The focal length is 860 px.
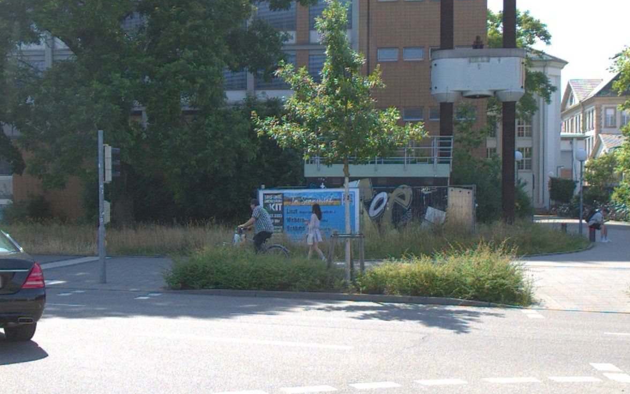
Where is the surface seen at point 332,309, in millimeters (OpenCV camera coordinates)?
(317, 1906, 15361)

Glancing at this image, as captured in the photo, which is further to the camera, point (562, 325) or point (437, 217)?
point (437, 217)

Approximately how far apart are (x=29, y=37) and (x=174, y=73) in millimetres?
4951

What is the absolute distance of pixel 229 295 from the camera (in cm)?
1768

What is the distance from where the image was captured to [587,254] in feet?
84.9

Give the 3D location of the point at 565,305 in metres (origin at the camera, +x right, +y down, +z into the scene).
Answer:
(4.61, 1.92, 16.14)

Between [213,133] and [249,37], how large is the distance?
277 inches

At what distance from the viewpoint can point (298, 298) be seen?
17.2 metres

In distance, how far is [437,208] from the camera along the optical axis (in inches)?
1104

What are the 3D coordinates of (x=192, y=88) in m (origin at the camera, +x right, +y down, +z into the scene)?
(-4.16, -3.48, 29.22)

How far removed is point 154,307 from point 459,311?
542cm

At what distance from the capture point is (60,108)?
28388 mm

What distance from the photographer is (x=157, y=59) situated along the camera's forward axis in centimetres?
3127

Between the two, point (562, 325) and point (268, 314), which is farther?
point (268, 314)

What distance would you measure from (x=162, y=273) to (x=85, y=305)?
645cm

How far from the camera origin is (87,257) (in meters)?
26.9

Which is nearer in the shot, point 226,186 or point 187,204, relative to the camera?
point 226,186

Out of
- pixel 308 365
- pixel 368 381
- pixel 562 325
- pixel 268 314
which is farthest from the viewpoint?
pixel 268 314

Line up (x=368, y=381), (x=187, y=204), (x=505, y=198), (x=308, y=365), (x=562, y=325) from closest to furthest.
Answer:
(x=368, y=381), (x=308, y=365), (x=562, y=325), (x=505, y=198), (x=187, y=204)

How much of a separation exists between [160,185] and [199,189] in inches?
265

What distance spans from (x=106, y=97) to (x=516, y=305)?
1688 centimetres

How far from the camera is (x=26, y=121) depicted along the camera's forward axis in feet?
95.2

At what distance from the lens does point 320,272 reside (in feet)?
58.6
